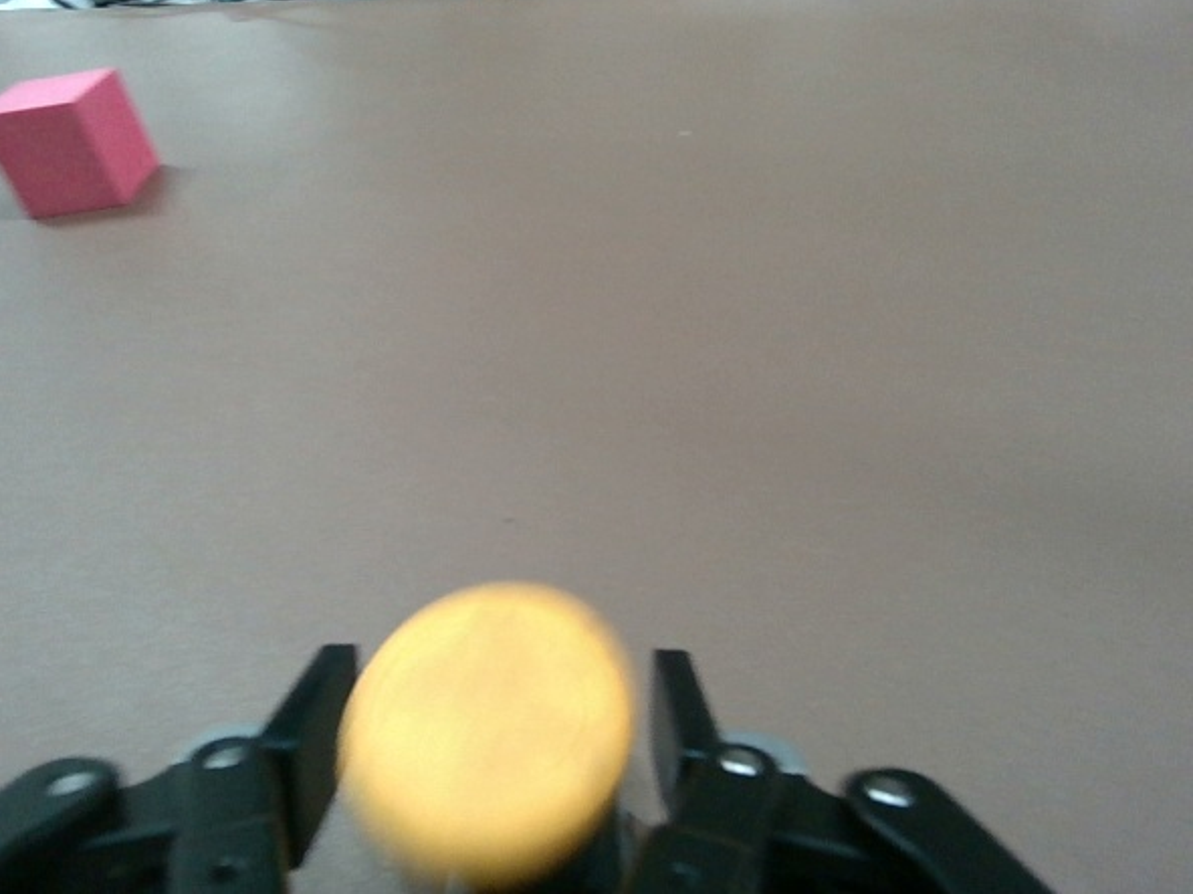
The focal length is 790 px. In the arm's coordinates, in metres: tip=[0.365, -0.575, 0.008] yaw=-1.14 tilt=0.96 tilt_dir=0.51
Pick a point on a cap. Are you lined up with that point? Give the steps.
Cap: pixel (487, 727)
Going straight down, the gripper lands at: (504, 714)
Offset right in the image ≈ 0.005 m, ignoring height (the point only appears left of the landing spot because of the viewpoint)
Offset up in the image ≈ -0.024 m
Image right, in the arm's axes = (cos(yaw), sin(yaw)) = (cos(-1.14), sin(-1.14)) = (0.418, -0.909)
Image up, in the arm's axes = (-sin(yaw), cos(yaw)) = (0.909, 0.418)
Move = offset right × image right + offset up × image up = 0.005 × (0.418, -0.909) + (-0.024) × (0.909, 0.418) = (-0.020, -0.015) m
Goal = tip + move = (0.365, -0.575) + (-0.020, -0.015) = (0.345, -0.590) m
Distance to move = √((-0.020)² + (-0.015)²) = 0.025 m
Lined up (within 0.02 m)? 0.025 ≥ 0.02, so no
